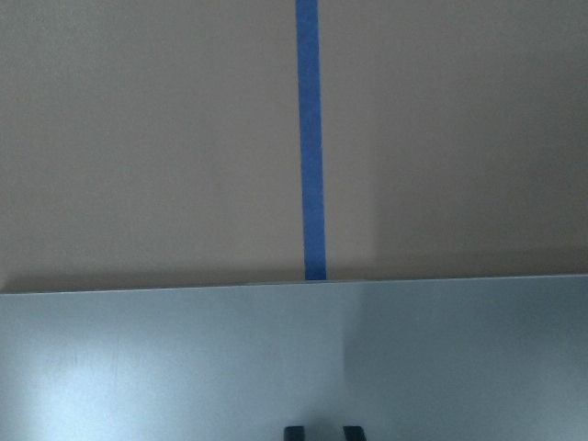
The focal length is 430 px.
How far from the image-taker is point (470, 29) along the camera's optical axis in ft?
0.633

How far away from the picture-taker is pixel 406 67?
195 mm

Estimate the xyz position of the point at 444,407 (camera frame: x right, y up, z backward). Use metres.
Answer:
(0.069, -0.085, -0.195)

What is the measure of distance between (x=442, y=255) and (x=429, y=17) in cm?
10.9

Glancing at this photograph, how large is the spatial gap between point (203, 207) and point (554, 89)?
17.0 cm

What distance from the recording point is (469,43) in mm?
193

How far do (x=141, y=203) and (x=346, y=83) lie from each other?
0.111m

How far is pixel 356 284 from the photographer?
0.194 metres

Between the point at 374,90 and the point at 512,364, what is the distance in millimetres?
139

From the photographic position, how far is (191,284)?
204mm

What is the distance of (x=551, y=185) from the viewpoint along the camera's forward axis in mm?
196

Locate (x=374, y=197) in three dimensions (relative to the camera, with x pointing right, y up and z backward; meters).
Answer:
(0.037, 0.012, -0.199)

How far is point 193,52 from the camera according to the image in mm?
198

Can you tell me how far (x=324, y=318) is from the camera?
0.195 m

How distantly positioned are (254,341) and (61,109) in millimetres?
142

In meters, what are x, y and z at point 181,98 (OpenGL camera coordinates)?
(-0.053, 0.058, -0.199)

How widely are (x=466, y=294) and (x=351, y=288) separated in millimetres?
52

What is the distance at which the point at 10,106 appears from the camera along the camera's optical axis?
20.2 centimetres
